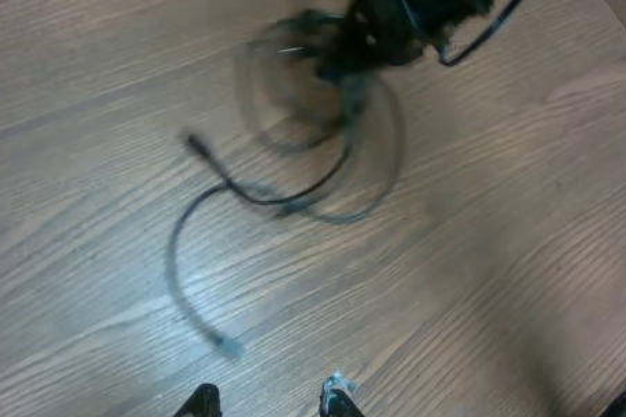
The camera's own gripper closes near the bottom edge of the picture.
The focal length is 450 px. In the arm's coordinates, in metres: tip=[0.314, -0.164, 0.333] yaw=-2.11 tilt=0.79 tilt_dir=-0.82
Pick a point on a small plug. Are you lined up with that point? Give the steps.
Small plug: pixel (229, 345)
Going straight down, the gripper lands at: (175, 392)
Error right in the picture ≈ 0.047 m
Error up in the picture ≈ 0.044 m
Picture right, in the arm's axes = (cos(yaw), sin(yaw)) = (cos(-2.11), sin(-2.11)) = (-0.513, -0.858)
Picture up, in the arm's axes = (-sin(yaw), cos(yaw)) = (0.858, -0.513)
Move = error right × picture right + error up × picture up = 0.047 × (-0.513, -0.858) + 0.044 × (0.858, -0.513) = (0.014, -0.063) m
Goal = tip + move = (0.314, -0.164) + (0.014, -0.063) = (0.328, -0.227) m
Length of the move = √(0.014² + (-0.063)²) = 0.065 m
Lined up (within 0.02 m)? 0.065 ≥ 0.02, so no
